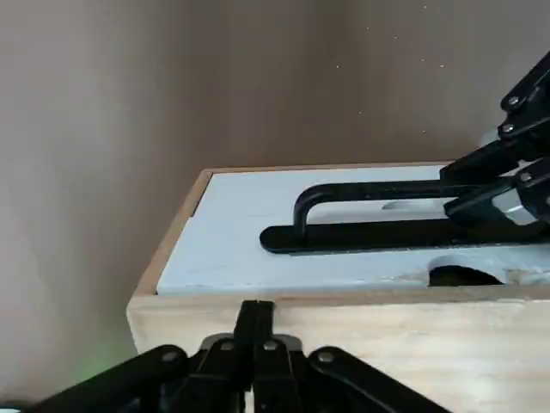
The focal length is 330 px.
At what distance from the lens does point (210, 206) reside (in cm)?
25.9

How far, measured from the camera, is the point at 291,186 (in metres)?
0.285

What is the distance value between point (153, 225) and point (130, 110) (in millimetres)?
126

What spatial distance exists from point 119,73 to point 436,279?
306 mm

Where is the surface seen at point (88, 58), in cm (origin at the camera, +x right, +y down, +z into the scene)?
(-16.9, -13.7, 29.6)

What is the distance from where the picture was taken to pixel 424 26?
0.939 ft

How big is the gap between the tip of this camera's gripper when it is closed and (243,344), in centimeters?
4.1

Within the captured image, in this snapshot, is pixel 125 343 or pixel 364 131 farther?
pixel 125 343

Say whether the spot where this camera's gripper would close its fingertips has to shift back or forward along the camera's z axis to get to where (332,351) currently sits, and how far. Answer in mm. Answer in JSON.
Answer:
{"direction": "back", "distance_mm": 52}

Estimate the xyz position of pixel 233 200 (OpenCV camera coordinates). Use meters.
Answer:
(-0.034, -0.008, 0.266)

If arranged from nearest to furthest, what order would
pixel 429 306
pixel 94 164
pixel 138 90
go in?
pixel 429 306 → pixel 138 90 → pixel 94 164

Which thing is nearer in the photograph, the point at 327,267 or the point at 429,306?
the point at 429,306

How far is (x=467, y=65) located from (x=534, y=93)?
16.3 centimetres

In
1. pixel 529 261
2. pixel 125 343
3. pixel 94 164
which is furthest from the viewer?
pixel 125 343

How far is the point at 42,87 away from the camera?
1.007 feet

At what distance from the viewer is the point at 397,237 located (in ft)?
0.638

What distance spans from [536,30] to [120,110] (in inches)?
14.96

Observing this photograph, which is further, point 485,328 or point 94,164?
point 94,164

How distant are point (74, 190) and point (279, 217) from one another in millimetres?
248

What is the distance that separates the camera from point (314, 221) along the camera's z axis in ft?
0.696

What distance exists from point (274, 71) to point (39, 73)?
0.702 ft

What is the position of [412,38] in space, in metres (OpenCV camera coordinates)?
(0.120, -0.152, 0.290)

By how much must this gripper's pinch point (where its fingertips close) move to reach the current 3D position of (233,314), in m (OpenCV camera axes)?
(-0.013, 0.000, 0.006)

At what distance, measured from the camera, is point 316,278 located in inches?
6.96

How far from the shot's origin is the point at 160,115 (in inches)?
12.57

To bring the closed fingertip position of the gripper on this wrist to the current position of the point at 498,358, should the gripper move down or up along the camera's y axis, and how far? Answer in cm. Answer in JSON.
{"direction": "down", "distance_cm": 2.6}

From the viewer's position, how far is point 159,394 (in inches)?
3.71
